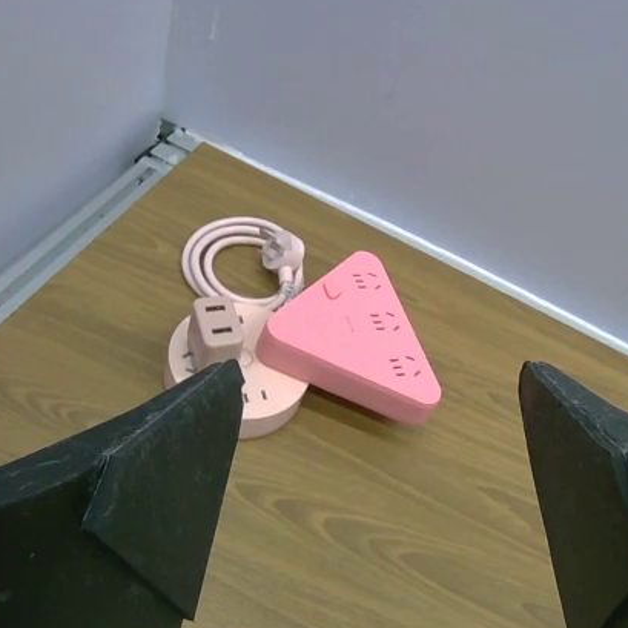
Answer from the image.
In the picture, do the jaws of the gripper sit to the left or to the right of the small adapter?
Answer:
right
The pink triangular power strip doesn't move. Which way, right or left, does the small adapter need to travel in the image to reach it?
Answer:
right
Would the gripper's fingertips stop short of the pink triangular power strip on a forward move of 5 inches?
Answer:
yes
